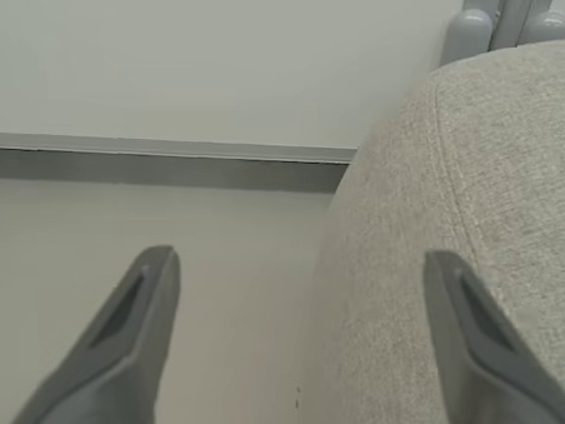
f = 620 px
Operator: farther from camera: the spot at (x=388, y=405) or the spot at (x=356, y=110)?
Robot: The spot at (x=356, y=110).
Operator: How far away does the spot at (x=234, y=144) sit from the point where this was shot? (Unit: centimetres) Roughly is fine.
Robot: 67 cm.
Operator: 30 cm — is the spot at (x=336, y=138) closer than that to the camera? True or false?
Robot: False.
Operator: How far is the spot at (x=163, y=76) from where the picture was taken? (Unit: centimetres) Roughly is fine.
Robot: 62 cm.
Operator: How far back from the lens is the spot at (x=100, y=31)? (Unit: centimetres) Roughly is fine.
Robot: 59 cm.
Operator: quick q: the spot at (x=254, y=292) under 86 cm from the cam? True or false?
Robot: True.
